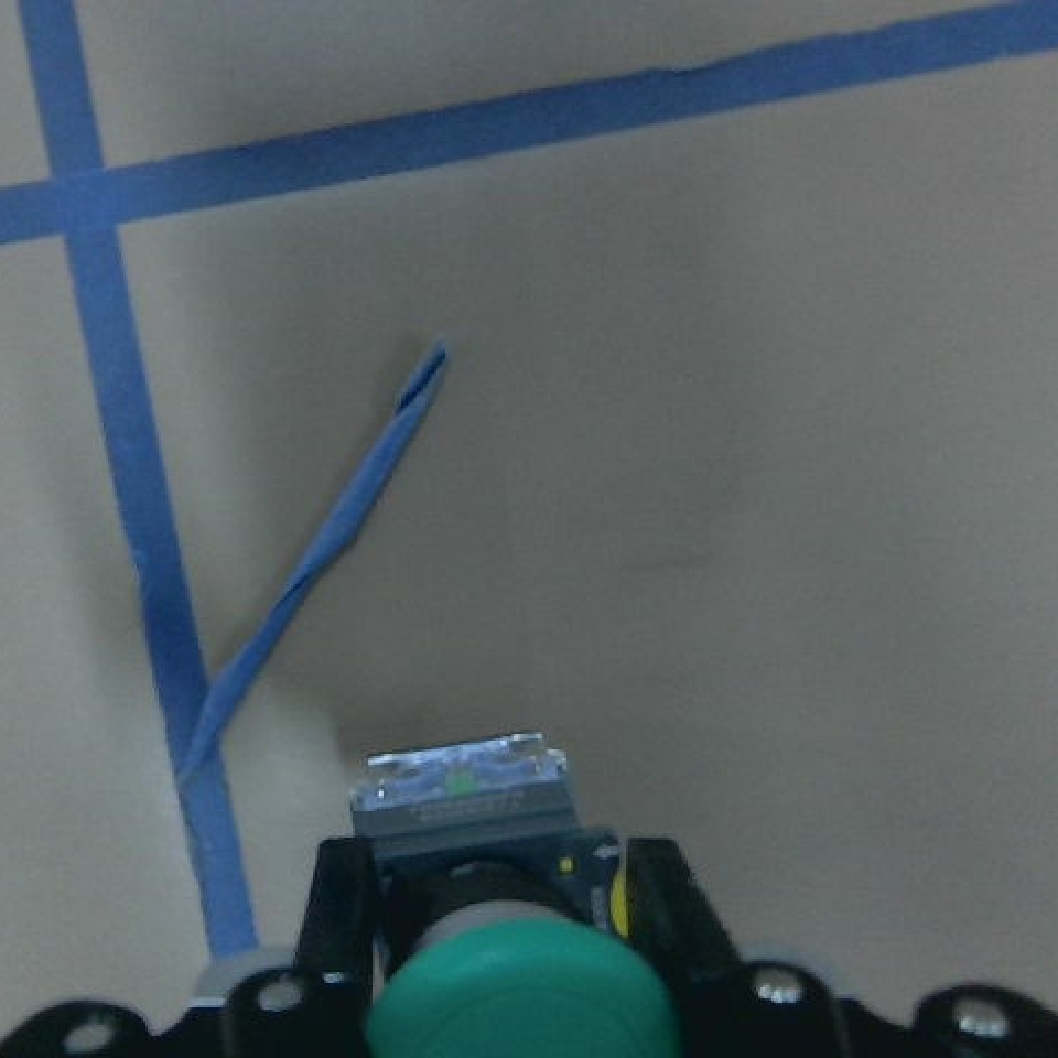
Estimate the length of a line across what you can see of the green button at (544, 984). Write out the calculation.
Actual size ≈ 3.1 cm
Opposite edges: (386, 984), (662, 984)
Size in the image = 662 - 386 = 276 px
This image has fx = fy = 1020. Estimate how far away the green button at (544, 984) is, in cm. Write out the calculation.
Distance = focal length · actual size / size in the image = 1020 · 3.1 / 276 = 11.5 cm
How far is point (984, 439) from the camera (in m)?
0.196
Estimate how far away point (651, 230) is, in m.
0.190
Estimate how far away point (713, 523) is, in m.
0.196
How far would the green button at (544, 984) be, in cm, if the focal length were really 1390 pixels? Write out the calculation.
Distance = focal length · actual size / size in the image = 1390 · 3.1 / 276 = 15.6 cm
